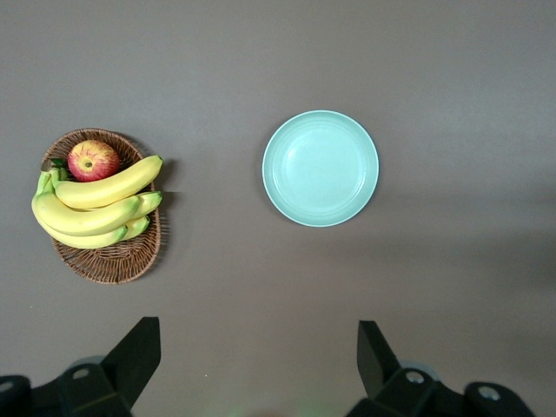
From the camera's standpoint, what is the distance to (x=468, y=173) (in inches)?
23.40

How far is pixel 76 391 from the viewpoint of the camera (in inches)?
3.75

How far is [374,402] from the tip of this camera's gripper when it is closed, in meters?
0.087

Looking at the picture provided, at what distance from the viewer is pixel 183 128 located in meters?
0.593

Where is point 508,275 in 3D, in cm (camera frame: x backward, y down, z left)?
(-62.6, 11.9, -42.7)

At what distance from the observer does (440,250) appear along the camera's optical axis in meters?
0.620

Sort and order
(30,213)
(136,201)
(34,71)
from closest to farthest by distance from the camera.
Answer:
(136,201), (34,71), (30,213)

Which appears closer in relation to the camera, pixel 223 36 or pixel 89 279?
pixel 223 36

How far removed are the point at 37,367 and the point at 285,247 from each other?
569 mm

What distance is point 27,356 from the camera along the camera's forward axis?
68.0cm

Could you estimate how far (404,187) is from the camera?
1.973 feet

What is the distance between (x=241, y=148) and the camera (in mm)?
597

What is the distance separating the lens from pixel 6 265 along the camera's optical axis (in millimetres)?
646

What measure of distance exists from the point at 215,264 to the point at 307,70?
384mm

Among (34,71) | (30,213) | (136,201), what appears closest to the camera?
(136,201)

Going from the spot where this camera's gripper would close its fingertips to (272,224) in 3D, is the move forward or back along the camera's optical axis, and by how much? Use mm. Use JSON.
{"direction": "forward", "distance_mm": 455}

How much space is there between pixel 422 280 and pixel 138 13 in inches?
27.12

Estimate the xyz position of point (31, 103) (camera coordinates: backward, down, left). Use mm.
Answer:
(-591, -192, 441)

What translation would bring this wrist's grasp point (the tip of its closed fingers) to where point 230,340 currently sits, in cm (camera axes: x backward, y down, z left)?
(-49.8, 19.0, 8.8)

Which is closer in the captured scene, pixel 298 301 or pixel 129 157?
pixel 129 157

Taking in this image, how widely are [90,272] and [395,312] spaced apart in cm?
57.9

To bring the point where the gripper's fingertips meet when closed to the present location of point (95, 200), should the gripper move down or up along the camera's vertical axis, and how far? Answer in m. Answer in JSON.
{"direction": "up", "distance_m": 0.081}

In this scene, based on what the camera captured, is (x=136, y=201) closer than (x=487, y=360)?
Yes

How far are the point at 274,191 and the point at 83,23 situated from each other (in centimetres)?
43.1

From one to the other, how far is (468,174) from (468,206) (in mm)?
58

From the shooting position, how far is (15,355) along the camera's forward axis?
2.230 feet

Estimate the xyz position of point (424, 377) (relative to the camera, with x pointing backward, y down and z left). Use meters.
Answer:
(-0.103, 0.051, -0.044)
